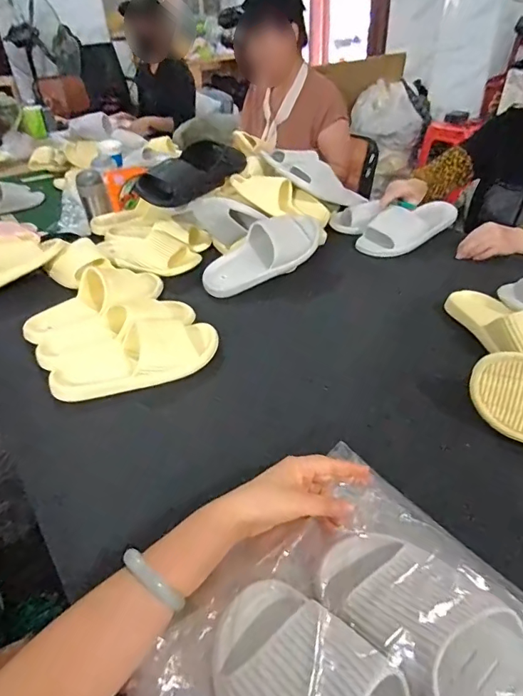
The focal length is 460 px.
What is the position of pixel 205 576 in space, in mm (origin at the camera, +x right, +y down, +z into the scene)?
(-51, 209, 418)

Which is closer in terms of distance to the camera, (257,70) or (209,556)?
(209,556)

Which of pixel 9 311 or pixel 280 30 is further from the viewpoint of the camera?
pixel 280 30

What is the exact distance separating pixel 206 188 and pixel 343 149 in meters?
0.772

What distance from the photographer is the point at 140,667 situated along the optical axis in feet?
1.237

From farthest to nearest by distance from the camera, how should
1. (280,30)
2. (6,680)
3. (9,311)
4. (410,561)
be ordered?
(280,30) > (9,311) > (410,561) > (6,680)

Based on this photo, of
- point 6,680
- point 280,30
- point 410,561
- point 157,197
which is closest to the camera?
point 6,680

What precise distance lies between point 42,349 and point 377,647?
60.9 centimetres

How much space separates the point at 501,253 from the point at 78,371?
845 mm

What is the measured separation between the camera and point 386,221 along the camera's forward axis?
983mm

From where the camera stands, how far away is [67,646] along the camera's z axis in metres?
0.360

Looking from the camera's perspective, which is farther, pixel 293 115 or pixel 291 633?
pixel 293 115

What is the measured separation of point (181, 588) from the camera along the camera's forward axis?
39.8cm

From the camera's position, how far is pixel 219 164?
1.083 m

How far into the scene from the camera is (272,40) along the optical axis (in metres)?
1.639

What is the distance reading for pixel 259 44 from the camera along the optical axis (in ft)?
5.404

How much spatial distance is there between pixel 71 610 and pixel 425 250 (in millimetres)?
907

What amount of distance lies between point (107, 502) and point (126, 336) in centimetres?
24.7

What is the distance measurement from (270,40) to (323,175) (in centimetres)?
91.7

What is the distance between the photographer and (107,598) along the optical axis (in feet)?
1.262

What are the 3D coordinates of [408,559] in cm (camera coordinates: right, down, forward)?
(13.0, 18.6, 40.4)

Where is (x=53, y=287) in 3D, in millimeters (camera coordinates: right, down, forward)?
(-425, -125, 939)

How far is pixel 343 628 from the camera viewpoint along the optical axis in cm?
34.8
